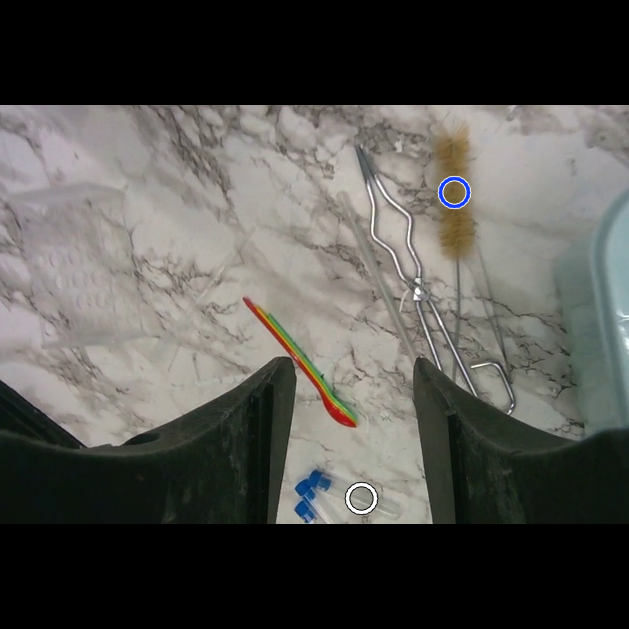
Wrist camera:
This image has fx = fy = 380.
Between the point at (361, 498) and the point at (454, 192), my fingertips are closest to the point at (454, 192).
